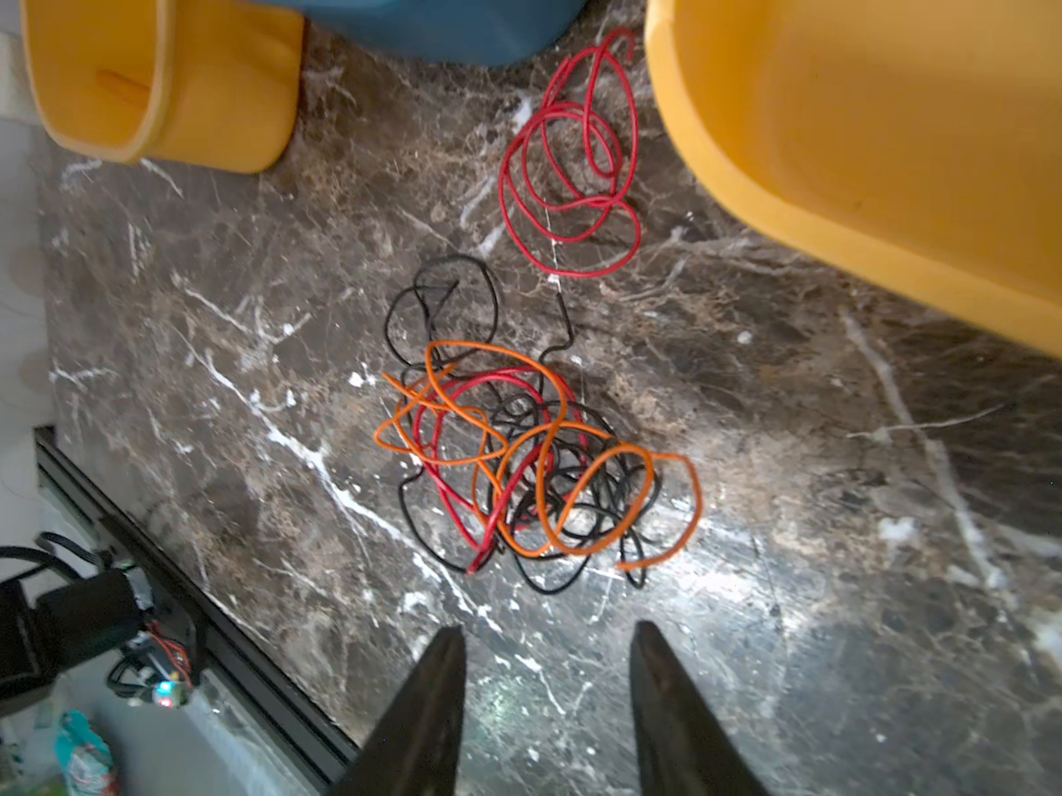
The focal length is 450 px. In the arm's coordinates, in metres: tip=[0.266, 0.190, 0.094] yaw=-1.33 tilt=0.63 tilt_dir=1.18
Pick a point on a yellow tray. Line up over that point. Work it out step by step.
Yellow tray: pixel (952, 144)
Going straight down, the gripper lands at: (656, 515)
Offset right in the picture ~ 0.075 m
Offset up in the picture ~ 0.107 m
Picture right, in the arm's axes = (cos(yaw), sin(yaw)) = (cos(-1.33), sin(-1.33)) = (0.238, -0.971)
Picture up, in the arm's axes = (-sin(yaw), cos(yaw)) = (0.971, 0.238)
Move = offset right * picture right + offset up * picture up = 0.075 * (0.238, -0.971) + 0.107 * (0.971, 0.238) = (0.122, -0.047) m
Target = tip + move = (0.266, 0.190) + (0.122, -0.047) = (0.388, 0.143) m
Length of the move = sqrt(0.122**2 + (-0.047)**2) = 0.131 m
Lined up already (within 0.02 m)? 0.131 >= 0.02, so no
